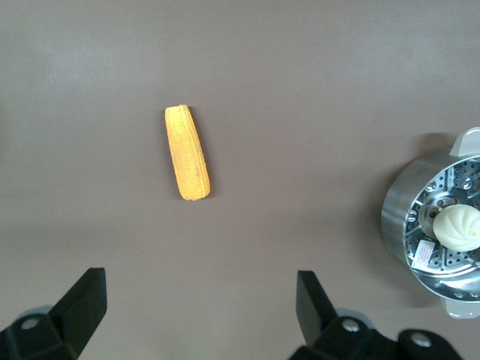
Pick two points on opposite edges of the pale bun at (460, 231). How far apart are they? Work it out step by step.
True size ≈ 7.9 cm
Endpoints: (460, 204), (460, 251)
Size in the image = 251 − 204 = 47 px
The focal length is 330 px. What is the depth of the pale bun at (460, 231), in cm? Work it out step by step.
Distance = focal length × true size ÷ size in the image = 330 × 7.9 ÷ 47 = 55.5 cm
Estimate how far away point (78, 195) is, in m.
0.56
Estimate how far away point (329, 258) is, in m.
0.58
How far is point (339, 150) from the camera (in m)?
0.55
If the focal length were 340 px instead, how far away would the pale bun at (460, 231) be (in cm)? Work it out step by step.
Distance = focal length × true size ÷ size in the image = 340 × 7.9 ÷ 47 = 57.1 cm
